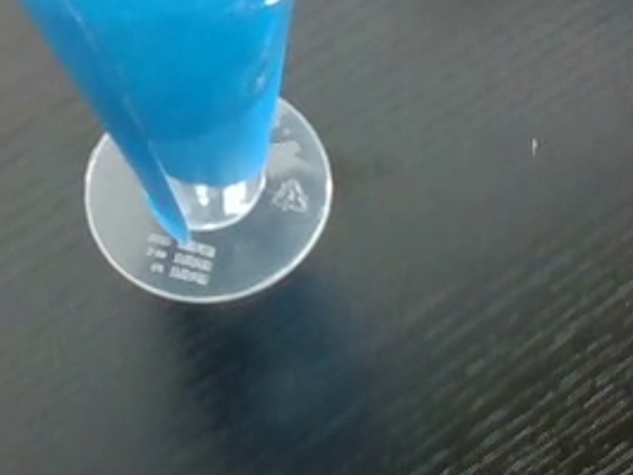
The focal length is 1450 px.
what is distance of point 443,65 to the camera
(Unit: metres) about 0.33 m
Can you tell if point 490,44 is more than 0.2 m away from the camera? yes
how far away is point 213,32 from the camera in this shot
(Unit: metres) about 0.22 m
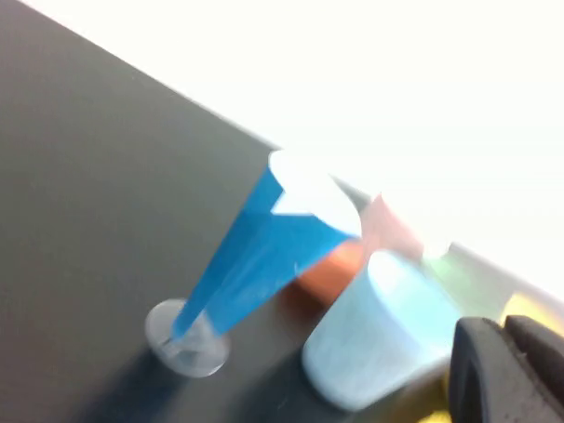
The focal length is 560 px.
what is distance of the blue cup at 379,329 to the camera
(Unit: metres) about 0.34 m
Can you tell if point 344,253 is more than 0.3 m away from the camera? yes
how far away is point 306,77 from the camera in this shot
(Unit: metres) about 0.64 m
